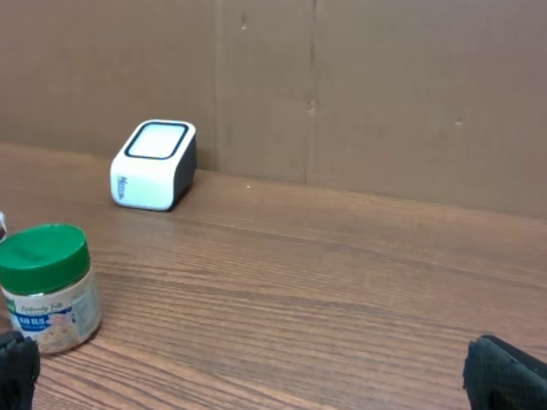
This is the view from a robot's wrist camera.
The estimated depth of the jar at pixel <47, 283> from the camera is 31.1 cm.
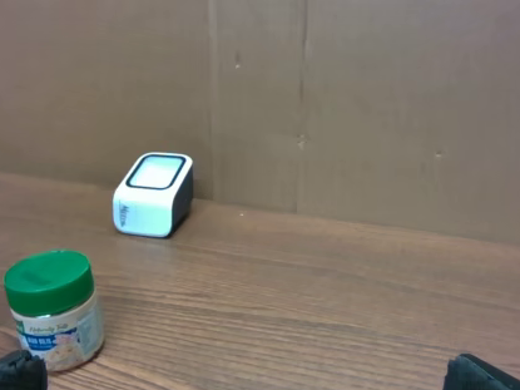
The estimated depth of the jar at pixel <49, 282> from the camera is 31.6 cm.
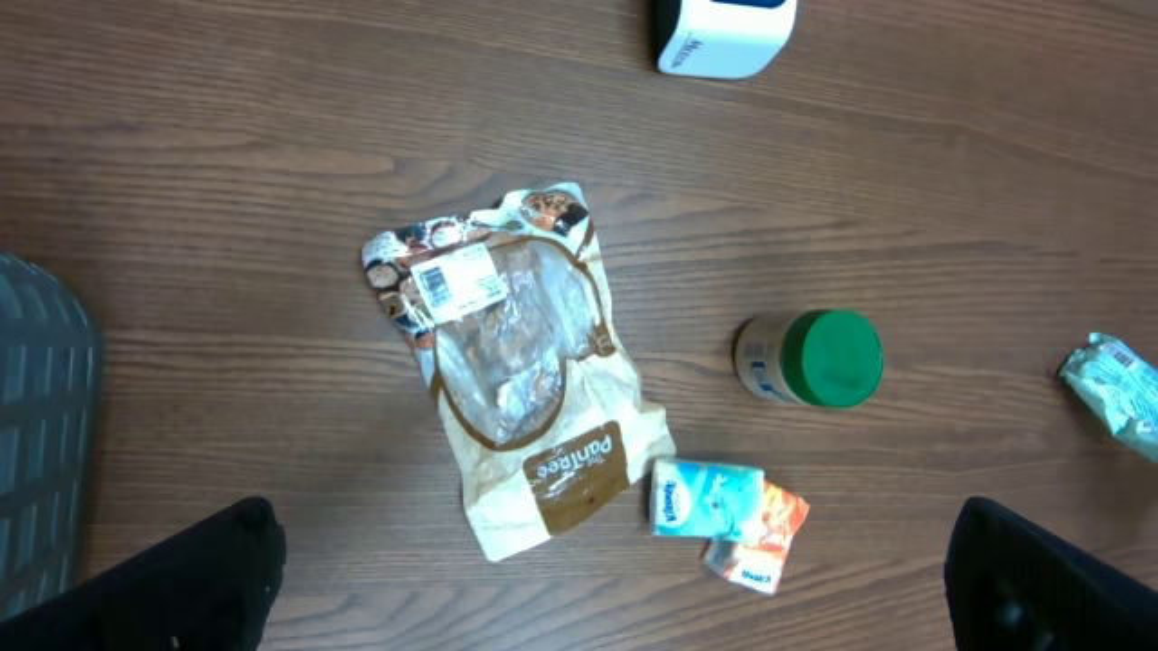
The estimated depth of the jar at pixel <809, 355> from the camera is 37.6 cm.
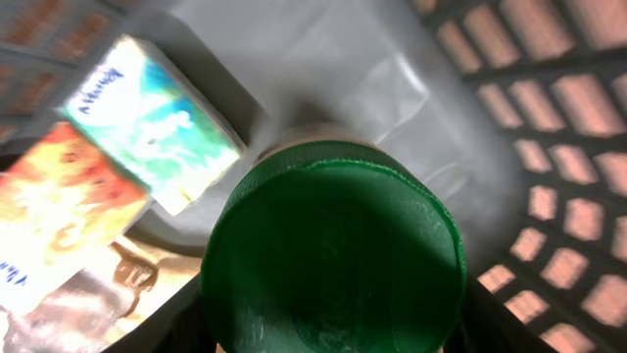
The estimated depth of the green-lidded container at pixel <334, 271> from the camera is 7.6 cm.
